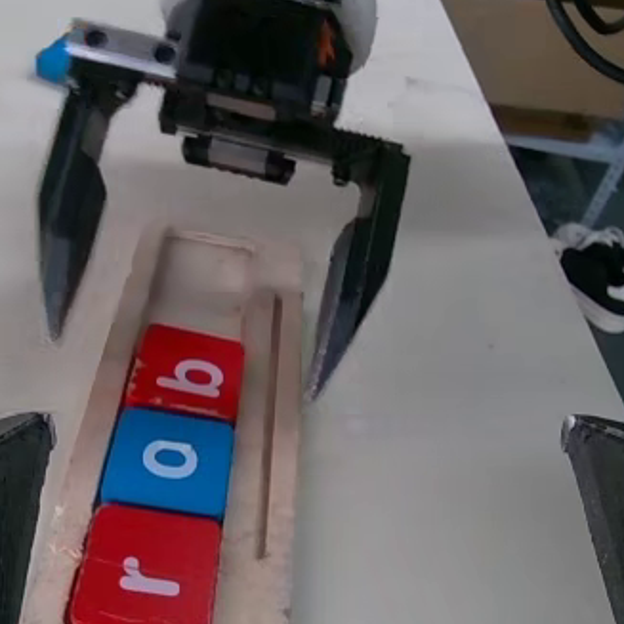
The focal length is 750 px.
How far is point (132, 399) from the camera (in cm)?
21.1
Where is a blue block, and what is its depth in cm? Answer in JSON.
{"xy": [170, 460], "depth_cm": 19.9}
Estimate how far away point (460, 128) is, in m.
0.391
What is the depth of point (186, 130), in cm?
21.9
